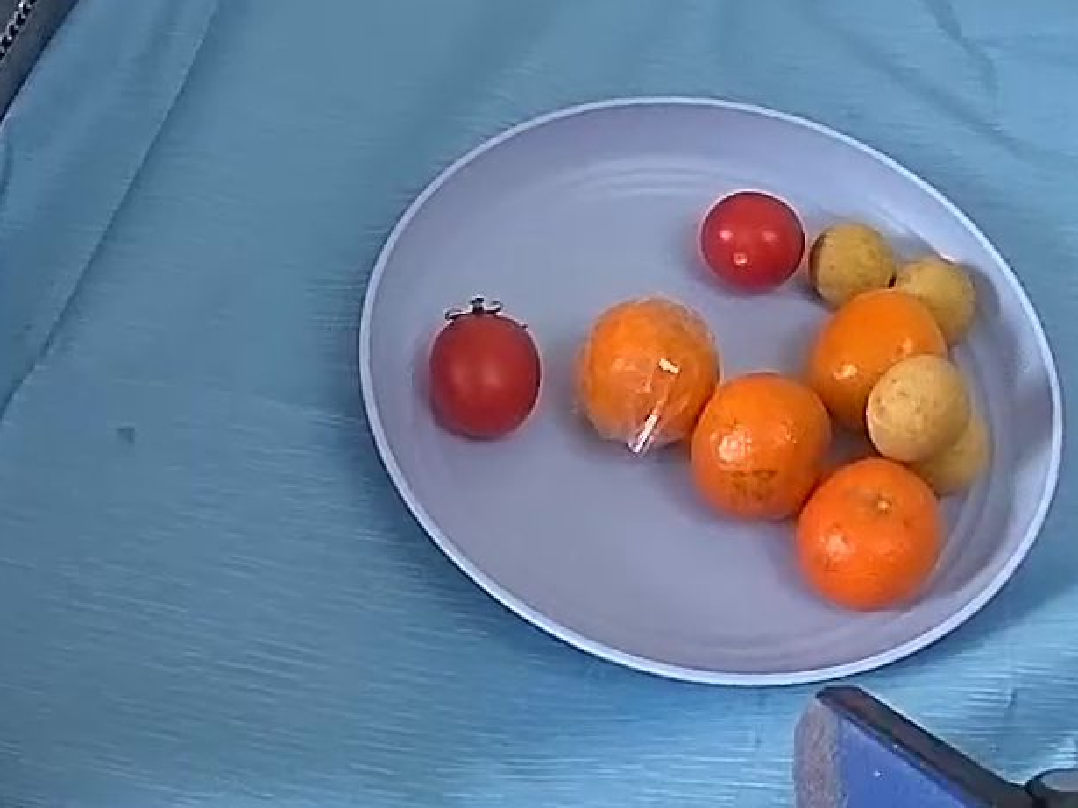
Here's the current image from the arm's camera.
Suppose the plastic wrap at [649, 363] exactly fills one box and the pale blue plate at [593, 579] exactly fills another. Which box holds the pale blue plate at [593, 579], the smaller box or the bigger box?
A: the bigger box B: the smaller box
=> A
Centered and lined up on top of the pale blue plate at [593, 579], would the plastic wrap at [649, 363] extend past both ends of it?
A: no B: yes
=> A
